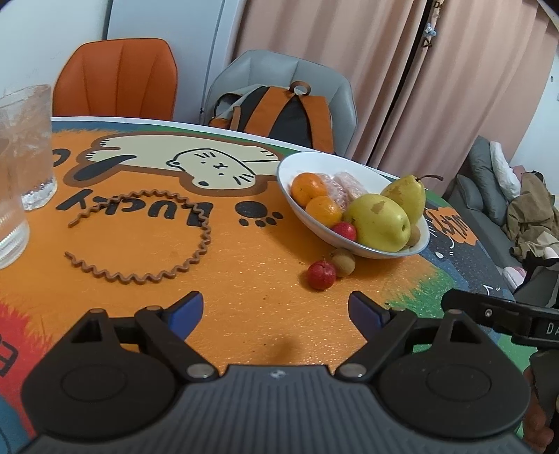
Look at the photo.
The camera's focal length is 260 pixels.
Q: After rotating the picture a whole turn, is the red fruit at (x=321, y=273) on the right or left of the brown wavy hairband at (x=206, y=231)?
A: right
Q: Approaching the red fruit at (x=321, y=273) to sweep it apart from the brown wavy hairband at (x=206, y=231): come at it from the right or left, in camera terms?
A: left
